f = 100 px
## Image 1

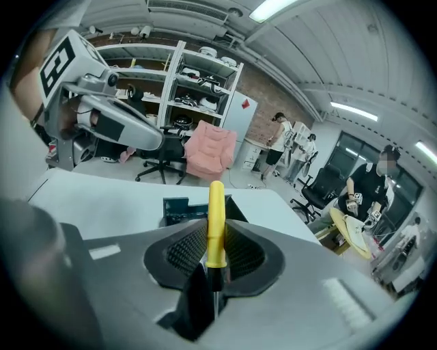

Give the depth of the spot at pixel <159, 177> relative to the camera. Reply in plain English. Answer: The distance between the camera and the spot at pixel <159, 177> comes out to 146 cm.
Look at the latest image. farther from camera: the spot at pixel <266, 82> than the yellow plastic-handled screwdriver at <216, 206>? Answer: yes
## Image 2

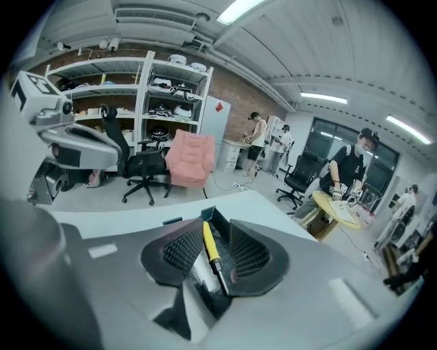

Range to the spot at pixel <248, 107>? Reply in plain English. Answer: The spot at pixel <248, 107> appears at a camera distance of 271 cm.
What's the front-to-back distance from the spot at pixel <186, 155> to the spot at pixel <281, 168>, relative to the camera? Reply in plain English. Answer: Seen from the camera, the spot at pixel <281, 168> lies further off than the spot at pixel <186, 155> by about 236 cm.
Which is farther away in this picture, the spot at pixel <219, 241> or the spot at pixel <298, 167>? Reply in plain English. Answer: Between the spot at pixel <298, 167> and the spot at pixel <219, 241>, the one that lies farther from the camera is the spot at pixel <298, 167>.
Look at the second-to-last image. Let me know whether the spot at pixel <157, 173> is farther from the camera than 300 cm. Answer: no
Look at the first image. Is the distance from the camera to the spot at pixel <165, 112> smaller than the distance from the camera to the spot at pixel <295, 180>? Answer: yes
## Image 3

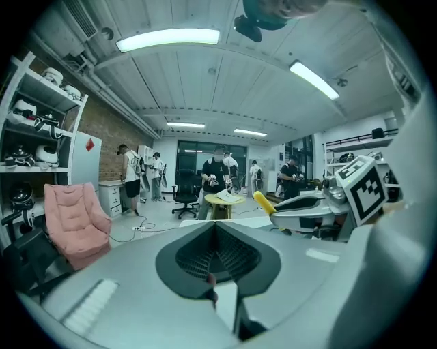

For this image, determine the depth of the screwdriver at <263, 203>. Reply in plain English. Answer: Relative to the camera, the screwdriver at <263, 203> sits at a depth of 17 cm.
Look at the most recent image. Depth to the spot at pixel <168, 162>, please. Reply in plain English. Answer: The image puts the spot at pixel <168, 162> at a depth of 446 cm.
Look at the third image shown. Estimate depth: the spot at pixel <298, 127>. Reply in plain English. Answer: The spot at pixel <298, 127> appears at a camera distance of 304 cm.
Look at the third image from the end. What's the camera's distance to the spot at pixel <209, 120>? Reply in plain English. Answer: From where the picture was taken, the spot at pixel <209, 120> is about 221 cm away.
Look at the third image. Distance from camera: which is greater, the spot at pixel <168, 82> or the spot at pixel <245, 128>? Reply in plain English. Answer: Of the spot at pixel <168, 82> and the spot at pixel <245, 128>, the more distant from the viewpoint is the spot at pixel <245, 128>.
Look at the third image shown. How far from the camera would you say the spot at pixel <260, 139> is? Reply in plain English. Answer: The spot at pixel <260, 139> lies at roughly 480 cm from the camera.
